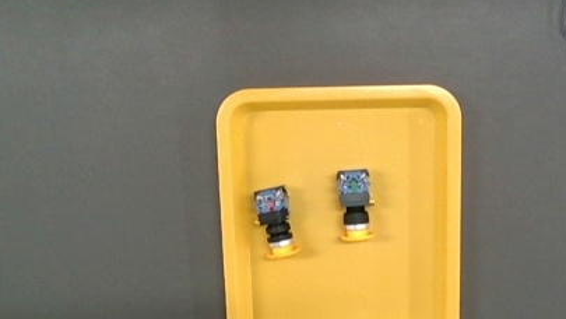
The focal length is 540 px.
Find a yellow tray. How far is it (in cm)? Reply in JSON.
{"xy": [362, 309], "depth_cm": 64.4}
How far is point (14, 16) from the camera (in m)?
0.611
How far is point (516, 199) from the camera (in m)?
0.619
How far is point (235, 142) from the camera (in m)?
0.604
